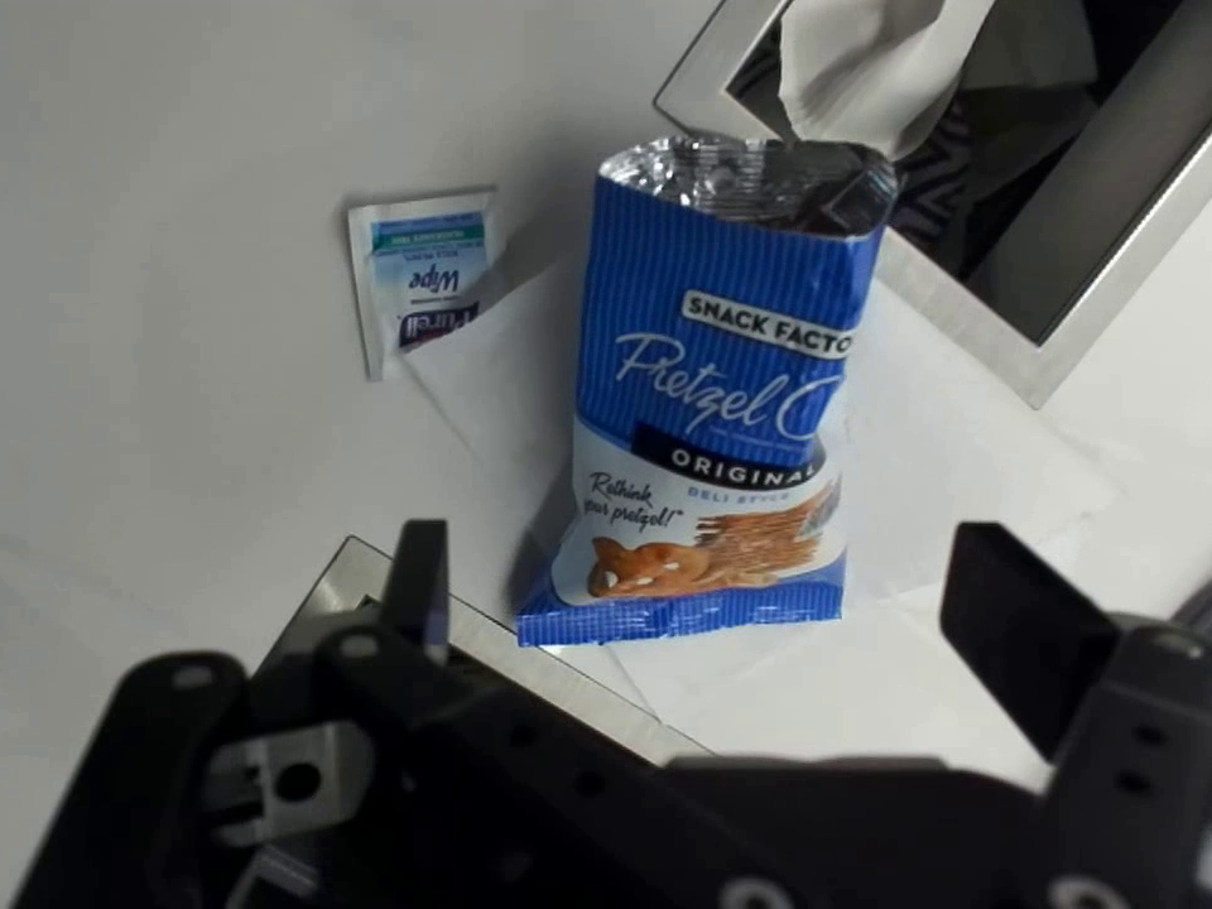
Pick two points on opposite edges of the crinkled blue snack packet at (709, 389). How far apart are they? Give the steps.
Physical size ≈ 16.9 cm
Edge pixels: (676, 634), (743, 141)
Apparent size = √((743 - 676)² + (634 - 141)²) = 498 px
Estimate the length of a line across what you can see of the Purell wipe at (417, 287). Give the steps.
Physical size ≈ 4.2 cm
Edge pixels: (357, 295), (479, 279)
Apparent size = √((479 - 357)² + (295 - 279)²) = 123 px
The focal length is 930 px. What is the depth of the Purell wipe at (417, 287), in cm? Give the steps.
Depth = focal length · physical size / apparent size = 930 · 4.2 / 123 = 31.8 cm
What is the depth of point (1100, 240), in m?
0.349
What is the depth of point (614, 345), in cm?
26.5
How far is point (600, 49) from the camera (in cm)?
30.8
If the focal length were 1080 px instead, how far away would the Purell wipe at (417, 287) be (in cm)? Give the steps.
Depth = focal length · physical size / apparent size = 1080 · 4.2 / 123 = 36.9 cm
